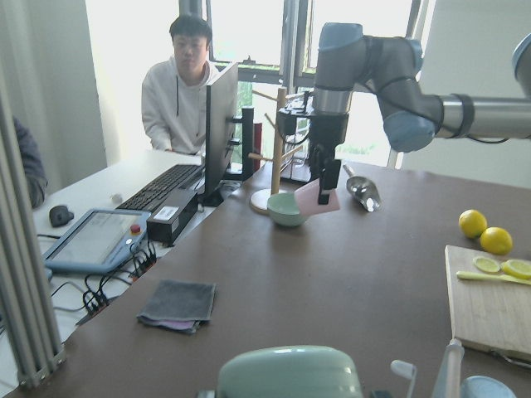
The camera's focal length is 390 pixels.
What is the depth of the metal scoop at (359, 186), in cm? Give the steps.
Actual size: about 7.2 cm
Opposite edges: (351, 195), (368, 179)
Apparent size = sqrt((368 - 351)^2 + (195 - 179)^2) = 23 px
Distance = focal length * actual size / apparent size = 390 * 7.2 / 23 = 122.1 cm
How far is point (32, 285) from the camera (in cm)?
54.5
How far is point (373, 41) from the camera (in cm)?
66.8
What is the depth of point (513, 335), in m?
0.69
